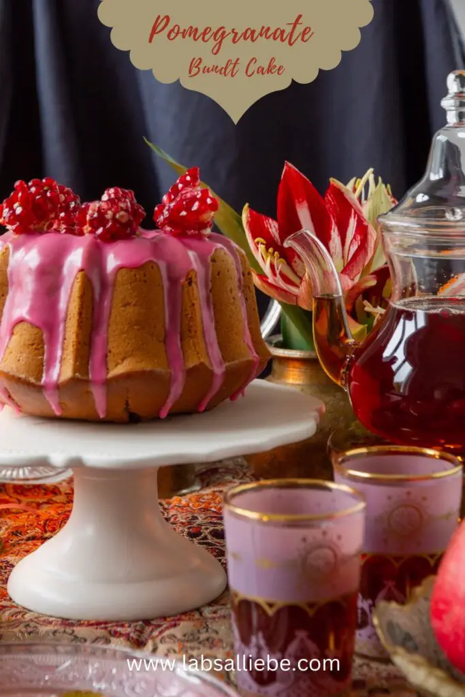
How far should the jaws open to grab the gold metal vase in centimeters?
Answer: 7.9
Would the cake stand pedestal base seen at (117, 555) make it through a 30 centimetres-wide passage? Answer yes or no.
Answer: yes
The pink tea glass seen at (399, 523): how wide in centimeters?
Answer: 5.9
